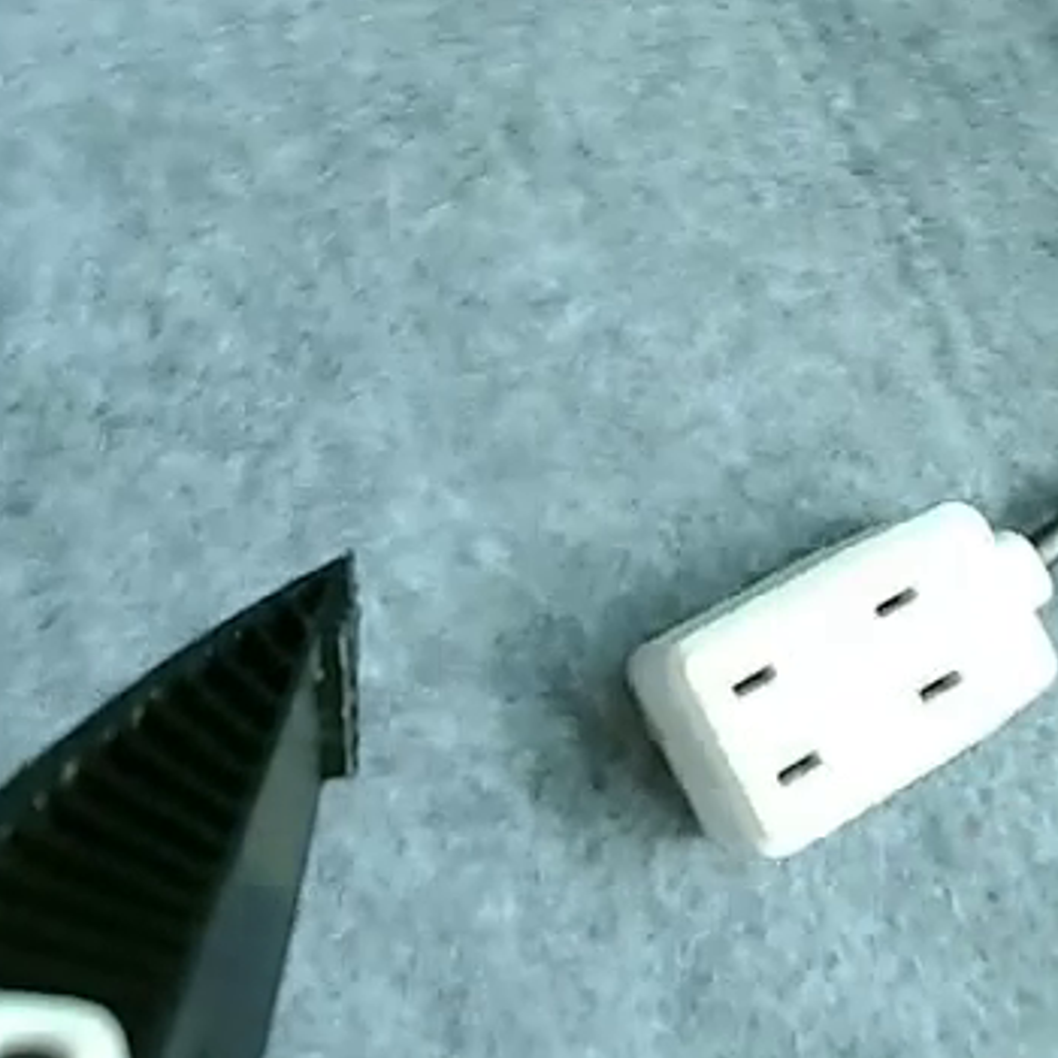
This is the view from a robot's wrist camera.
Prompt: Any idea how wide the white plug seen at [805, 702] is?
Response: 30 mm

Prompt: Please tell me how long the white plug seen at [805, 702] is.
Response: 58 mm

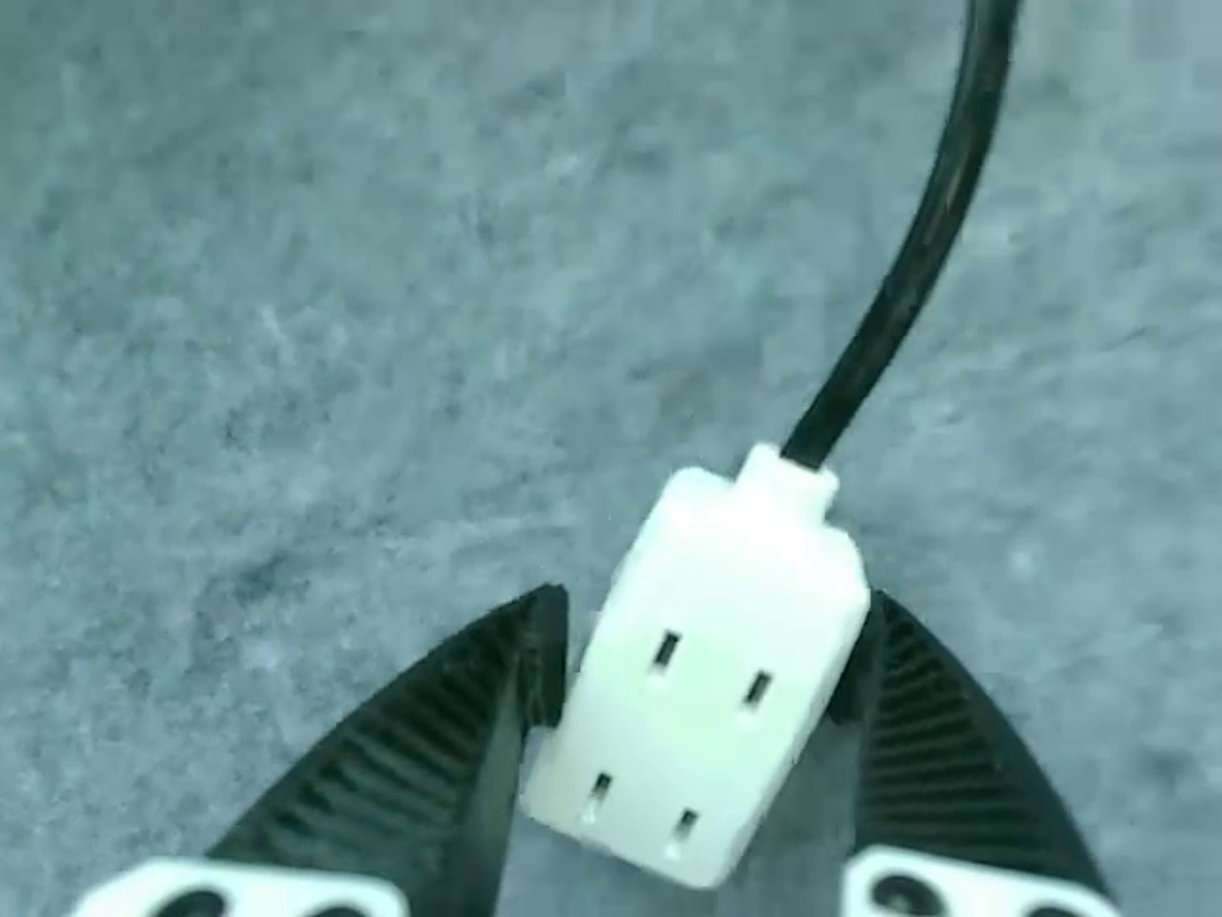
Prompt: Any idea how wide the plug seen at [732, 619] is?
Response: 30 mm

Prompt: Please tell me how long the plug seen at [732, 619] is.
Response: 57 mm

